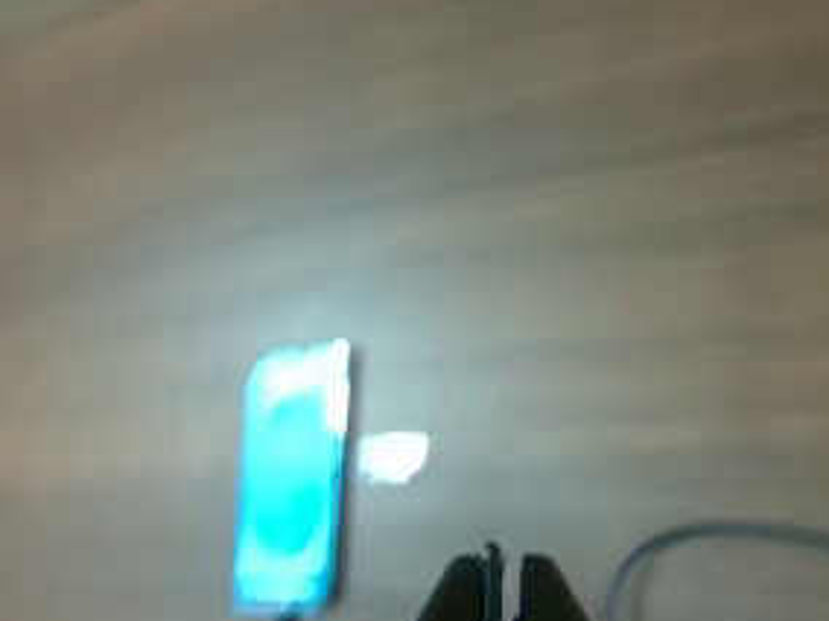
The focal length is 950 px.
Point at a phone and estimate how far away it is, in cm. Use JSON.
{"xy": [296, 412], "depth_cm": 56.4}
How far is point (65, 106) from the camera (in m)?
0.770
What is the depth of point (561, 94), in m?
0.548
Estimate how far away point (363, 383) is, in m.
0.553
